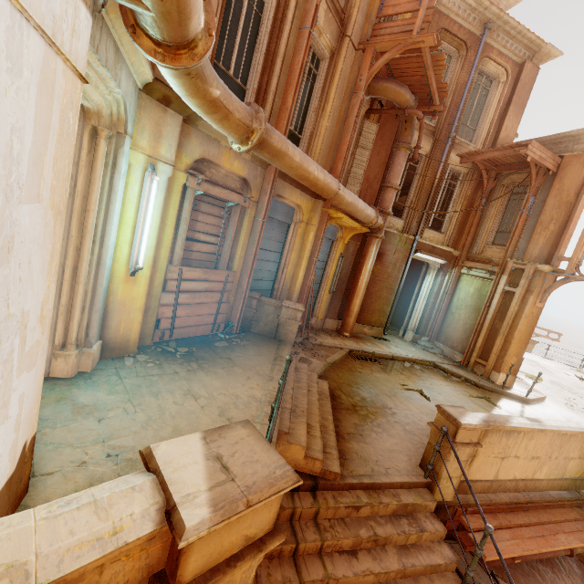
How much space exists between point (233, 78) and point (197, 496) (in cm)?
672

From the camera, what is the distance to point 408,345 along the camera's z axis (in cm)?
1290

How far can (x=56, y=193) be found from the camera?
183cm

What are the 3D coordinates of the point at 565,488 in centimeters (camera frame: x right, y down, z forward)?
(573, 412, 612)

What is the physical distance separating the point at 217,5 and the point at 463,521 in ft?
30.5

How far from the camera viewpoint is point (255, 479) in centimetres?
162

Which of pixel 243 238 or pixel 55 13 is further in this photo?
pixel 243 238

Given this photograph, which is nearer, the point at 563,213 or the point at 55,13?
the point at 55,13

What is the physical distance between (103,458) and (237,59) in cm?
679

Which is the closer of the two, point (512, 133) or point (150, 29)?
point (150, 29)

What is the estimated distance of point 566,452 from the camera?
5812 millimetres

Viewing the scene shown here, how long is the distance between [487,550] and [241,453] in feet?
17.0

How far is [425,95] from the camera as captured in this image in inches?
381

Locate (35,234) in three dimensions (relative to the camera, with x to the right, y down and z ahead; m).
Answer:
(-1.49, -0.34, 1.70)

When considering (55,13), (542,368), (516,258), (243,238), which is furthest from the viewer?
(542,368)

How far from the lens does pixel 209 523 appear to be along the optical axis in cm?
134

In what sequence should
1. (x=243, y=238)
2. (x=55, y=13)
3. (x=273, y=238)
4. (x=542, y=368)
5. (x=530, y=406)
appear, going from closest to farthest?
1. (x=55, y=13)
2. (x=243, y=238)
3. (x=273, y=238)
4. (x=530, y=406)
5. (x=542, y=368)

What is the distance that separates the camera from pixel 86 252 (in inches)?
144

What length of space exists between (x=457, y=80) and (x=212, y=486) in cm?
1500

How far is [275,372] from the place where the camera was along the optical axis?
559 centimetres

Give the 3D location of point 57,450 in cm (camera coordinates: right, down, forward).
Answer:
(-226, 153, 282)

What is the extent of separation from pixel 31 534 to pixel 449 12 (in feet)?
51.9

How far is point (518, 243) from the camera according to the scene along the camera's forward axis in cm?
1122
